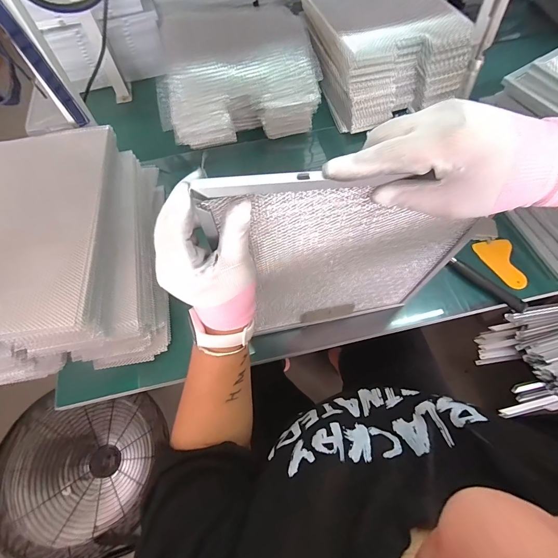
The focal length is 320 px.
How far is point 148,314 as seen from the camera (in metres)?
0.48

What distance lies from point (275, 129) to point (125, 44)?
1.393ft

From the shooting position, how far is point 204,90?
24.37 inches

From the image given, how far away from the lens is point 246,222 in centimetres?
26.2

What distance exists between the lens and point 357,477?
28.1 cm

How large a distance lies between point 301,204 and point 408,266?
8.53 inches

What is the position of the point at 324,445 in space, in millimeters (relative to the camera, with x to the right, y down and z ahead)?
(42, 151, 293)

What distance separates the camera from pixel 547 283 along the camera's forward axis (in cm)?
62.0

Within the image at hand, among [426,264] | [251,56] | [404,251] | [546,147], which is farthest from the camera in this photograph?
[251,56]

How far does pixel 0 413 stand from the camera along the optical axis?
1438 mm

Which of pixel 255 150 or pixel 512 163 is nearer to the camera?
pixel 512 163

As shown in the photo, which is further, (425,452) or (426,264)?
(426,264)

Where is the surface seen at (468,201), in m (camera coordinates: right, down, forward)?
(0.135, -0.055, 0.230)

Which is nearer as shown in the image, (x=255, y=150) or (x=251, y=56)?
(x=251, y=56)

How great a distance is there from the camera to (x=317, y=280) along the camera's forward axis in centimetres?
42.4

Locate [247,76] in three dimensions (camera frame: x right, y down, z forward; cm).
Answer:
(-6.0, -38.9, 62.1)

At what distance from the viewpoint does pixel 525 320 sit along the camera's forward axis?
695 mm

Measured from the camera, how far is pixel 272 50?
635 mm

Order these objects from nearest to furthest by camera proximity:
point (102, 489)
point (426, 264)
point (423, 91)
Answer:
point (426, 264)
point (423, 91)
point (102, 489)

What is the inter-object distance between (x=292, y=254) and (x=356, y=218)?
3.06 inches

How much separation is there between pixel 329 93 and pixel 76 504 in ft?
3.91

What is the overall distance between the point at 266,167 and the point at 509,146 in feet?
2.15

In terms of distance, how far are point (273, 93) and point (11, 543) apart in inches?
45.36
